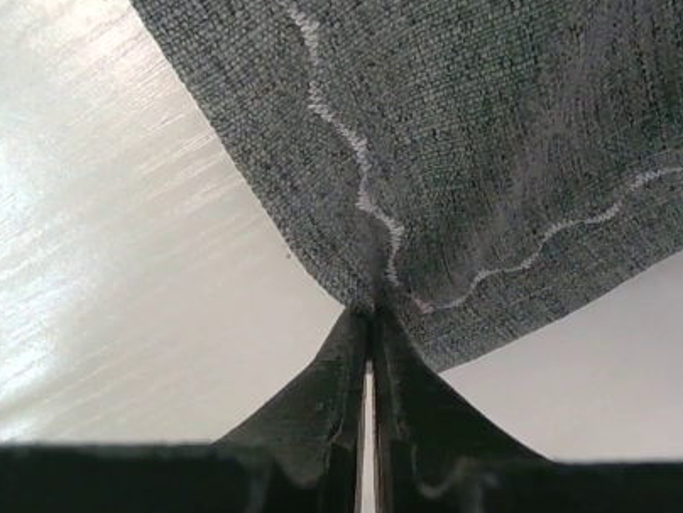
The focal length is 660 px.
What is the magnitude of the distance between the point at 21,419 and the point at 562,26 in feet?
0.523

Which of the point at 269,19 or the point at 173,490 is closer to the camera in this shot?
the point at 173,490

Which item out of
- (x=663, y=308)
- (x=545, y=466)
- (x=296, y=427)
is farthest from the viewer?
(x=663, y=308)

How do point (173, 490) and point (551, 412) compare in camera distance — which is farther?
point (551, 412)

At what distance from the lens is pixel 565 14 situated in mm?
104

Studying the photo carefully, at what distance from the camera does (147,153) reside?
0.398ft

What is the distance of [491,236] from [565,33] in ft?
0.140

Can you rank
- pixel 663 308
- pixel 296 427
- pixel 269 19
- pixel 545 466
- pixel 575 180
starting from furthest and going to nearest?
1. pixel 663 308
2. pixel 575 180
3. pixel 269 19
4. pixel 296 427
5. pixel 545 466

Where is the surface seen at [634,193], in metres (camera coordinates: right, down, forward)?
(0.058, -0.012, 0.126)

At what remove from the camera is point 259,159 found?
11.9 centimetres

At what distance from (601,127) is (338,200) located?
0.050m

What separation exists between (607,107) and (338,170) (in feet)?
0.164

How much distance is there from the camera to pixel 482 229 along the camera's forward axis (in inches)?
5.20

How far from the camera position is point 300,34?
10.6 centimetres

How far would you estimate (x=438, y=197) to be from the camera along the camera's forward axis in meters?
0.126

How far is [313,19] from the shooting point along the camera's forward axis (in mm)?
104

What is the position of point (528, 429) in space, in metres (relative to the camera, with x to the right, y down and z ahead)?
(0.053, 0.049, 0.186)

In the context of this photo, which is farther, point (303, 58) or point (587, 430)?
point (587, 430)

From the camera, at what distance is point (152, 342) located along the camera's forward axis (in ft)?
0.514

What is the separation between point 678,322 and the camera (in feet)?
0.513

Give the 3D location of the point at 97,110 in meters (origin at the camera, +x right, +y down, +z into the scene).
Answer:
(-0.042, -0.025, 0.115)

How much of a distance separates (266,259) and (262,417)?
0.056 m
